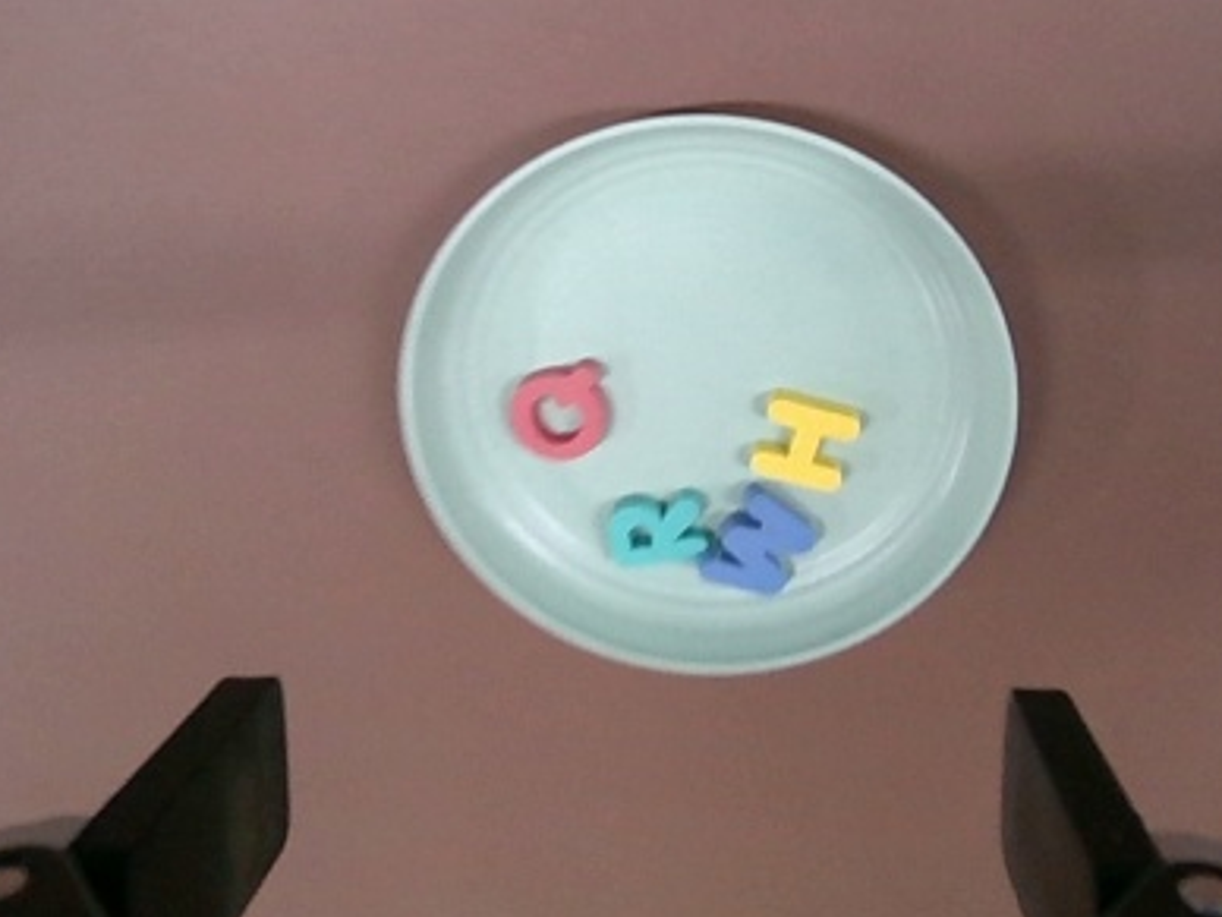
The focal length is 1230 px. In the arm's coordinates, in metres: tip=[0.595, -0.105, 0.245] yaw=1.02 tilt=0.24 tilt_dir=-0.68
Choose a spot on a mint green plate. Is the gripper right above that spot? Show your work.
Mint green plate: at (732, 259)
Going straight down, the gripper lands at: (714, 237)
Error right in the image ≈ 0.006 m
Error up in the image ≈ -0.008 m
Image right, in the arm's axes = (cos(yaw), sin(yaw)) = (cos(1.02), sin(1.02)) = (0.523, 0.852)
Image up, in the arm's axes = (-sin(yaw), cos(yaw)) = (-0.852, 0.523)
Move = error right * image right + error up * image up = 0.006 * (0.523, 0.852) + (-0.008) * (-0.852, 0.523) = (0.010, 0.001) m
Goal = tip + move = (0.595, -0.105) + (0.010, 0.001) = (0.605, -0.104) m
Length of the move = sqrt(0.010^2 + 0.001^2) = 0.010 m
Lined up (within 0.02 m)? 0.010 < 0.02, so yes
